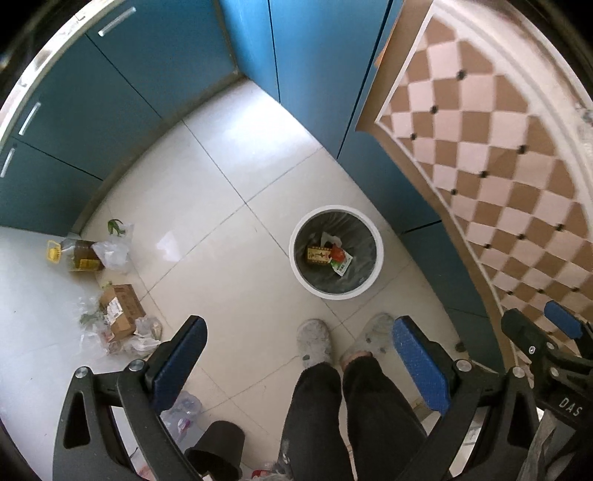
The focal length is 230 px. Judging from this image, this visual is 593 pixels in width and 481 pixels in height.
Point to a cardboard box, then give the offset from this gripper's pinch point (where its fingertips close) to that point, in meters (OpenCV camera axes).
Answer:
(121,312), offset (-0.709, 0.212, 0.557)

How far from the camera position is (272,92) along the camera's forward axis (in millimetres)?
721

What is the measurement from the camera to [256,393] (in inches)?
31.35

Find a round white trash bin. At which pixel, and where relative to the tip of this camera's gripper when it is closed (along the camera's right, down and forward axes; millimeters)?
(374,273), offset (205, 25, 435)

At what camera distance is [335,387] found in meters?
0.581

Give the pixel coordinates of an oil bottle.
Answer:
[75, 256]

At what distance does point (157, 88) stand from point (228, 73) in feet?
1.168

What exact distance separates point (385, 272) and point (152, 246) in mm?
973

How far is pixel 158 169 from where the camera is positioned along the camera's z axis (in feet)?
2.823

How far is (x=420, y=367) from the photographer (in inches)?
3.08

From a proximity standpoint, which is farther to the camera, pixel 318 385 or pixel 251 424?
pixel 251 424

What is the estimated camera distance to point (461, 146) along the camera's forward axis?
0.238 m

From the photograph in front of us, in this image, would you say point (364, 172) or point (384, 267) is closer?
point (364, 172)

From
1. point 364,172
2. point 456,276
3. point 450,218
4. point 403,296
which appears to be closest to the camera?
point 450,218

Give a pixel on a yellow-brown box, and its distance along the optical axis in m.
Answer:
(318, 255), 0.730 m

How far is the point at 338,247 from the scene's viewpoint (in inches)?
29.14

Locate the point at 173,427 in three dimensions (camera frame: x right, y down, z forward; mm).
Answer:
(-531, 760, 639)

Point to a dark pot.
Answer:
[219,447]

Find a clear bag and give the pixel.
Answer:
(112,254)

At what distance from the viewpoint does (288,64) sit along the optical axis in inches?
19.22

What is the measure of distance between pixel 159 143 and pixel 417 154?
1095 millimetres

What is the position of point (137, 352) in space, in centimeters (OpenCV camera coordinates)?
(-68.9, 43.8, 73.1)
